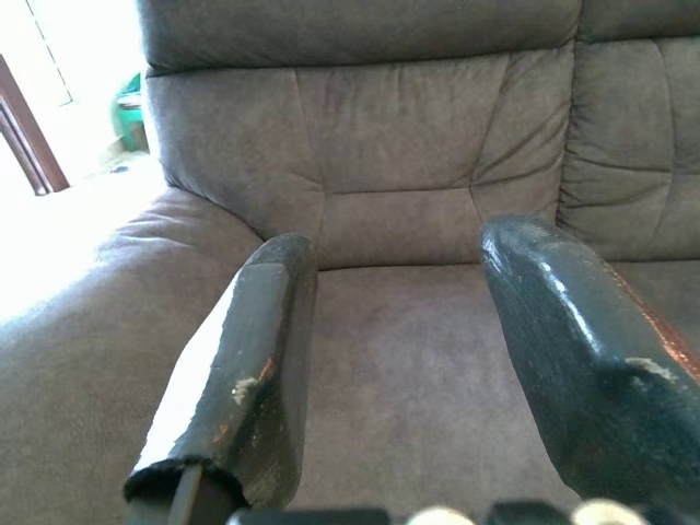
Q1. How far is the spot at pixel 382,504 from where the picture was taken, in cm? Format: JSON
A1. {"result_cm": 38.9}

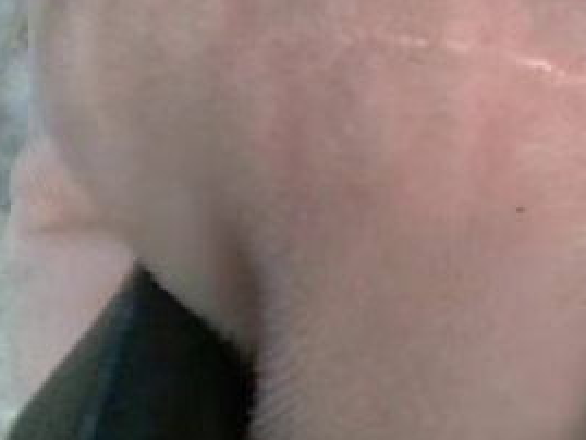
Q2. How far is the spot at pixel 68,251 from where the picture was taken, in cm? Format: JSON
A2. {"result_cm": 8.5}

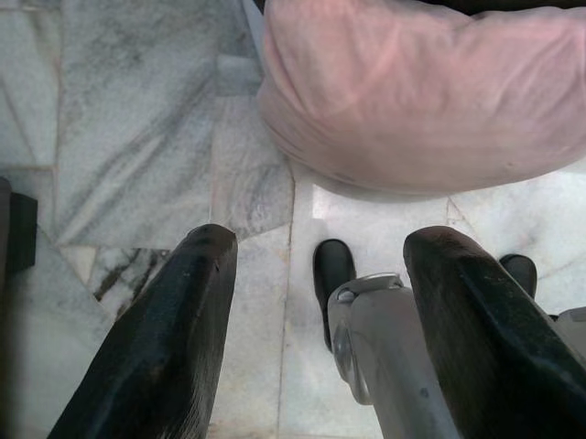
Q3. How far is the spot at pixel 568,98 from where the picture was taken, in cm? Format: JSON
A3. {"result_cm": 32.7}

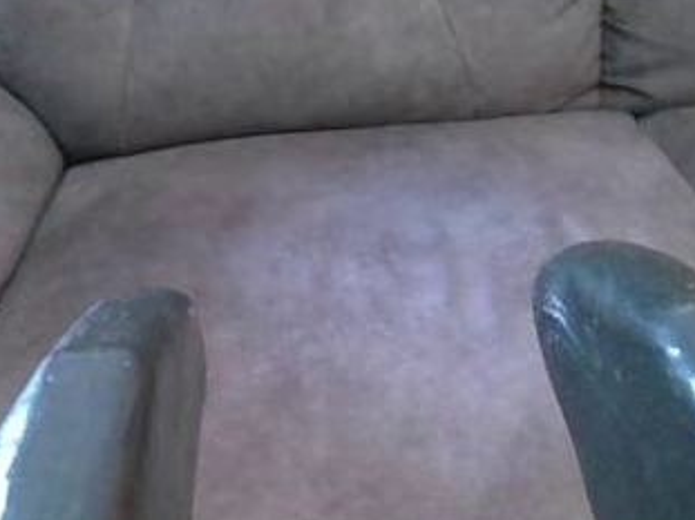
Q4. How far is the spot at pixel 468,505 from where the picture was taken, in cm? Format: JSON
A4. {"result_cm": 41.3}

